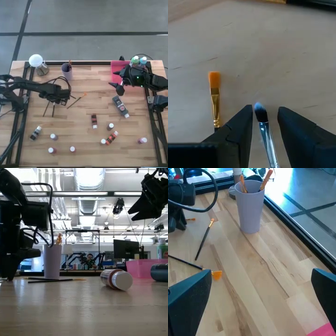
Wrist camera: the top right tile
The TCP reaches the orange-tipped brush located at column 214, row 95 after a tool-frame translation of 3.8cm left, 1.0cm up and 0.6cm forward.
For the jaws to reach the pale-tipped brush located at column 262, row 124, they need to travel 0.3cm left, 0.9cm down and 0.2cm back.
